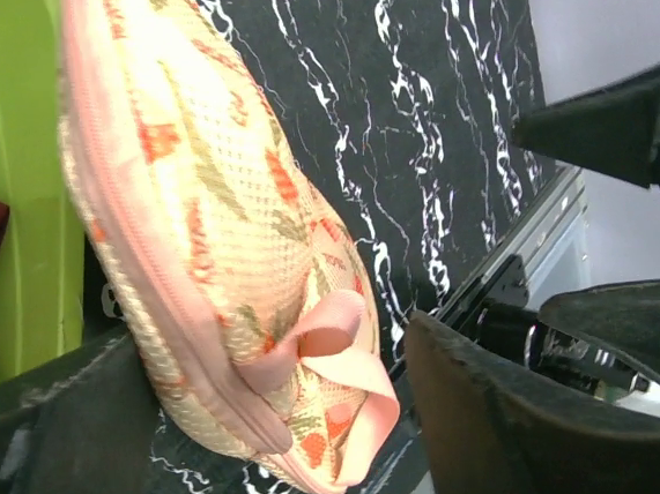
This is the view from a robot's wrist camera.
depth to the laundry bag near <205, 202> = 10.9 cm
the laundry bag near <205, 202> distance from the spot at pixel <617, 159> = 19.4 cm
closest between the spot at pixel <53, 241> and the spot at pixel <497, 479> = The spot at pixel <497, 479>
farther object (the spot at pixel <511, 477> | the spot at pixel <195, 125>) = The spot at pixel <195, 125>
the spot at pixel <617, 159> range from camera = 22.6 cm
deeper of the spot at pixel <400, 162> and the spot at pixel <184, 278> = The spot at pixel <400, 162>
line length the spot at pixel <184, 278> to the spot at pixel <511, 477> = 6.9 cm
